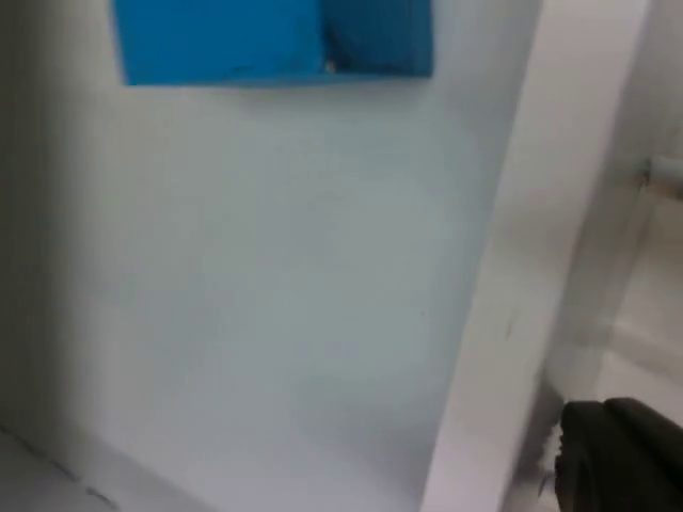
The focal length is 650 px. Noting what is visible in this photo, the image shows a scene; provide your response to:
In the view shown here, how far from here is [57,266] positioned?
26.2cm

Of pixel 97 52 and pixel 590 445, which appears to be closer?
pixel 590 445

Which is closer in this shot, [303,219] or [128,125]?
[303,219]

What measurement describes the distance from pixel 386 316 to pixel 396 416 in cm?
2.8

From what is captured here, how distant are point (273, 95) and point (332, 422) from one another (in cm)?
9.6

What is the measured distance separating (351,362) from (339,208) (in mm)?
44

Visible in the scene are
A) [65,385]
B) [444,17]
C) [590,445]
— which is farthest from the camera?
[65,385]

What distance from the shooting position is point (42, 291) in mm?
271

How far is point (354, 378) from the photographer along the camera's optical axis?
0.188m

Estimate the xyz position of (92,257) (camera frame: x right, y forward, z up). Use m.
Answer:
(-0.095, 0.247, 0.004)

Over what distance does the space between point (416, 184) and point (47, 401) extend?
203 millimetres

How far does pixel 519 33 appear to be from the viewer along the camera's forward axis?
5.67 inches

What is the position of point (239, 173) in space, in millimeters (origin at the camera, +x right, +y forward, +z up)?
(-32, 198, 29)

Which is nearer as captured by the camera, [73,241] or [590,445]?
[590,445]

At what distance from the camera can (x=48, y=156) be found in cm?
25.1

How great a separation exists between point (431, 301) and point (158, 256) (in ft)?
0.338

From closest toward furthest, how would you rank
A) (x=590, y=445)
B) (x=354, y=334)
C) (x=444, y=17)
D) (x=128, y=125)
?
(x=590, y=445) < (x=444, y=17) < (x=354, y=334) < (x=128, y=125)

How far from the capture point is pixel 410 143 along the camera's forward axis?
164mm

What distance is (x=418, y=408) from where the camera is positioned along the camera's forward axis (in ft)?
0.578

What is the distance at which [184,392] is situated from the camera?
231mm

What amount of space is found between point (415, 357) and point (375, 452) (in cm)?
3.2

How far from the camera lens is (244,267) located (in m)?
0.204

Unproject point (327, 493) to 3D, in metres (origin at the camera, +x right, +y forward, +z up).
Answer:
(-0.006, 0.200, -0.069)
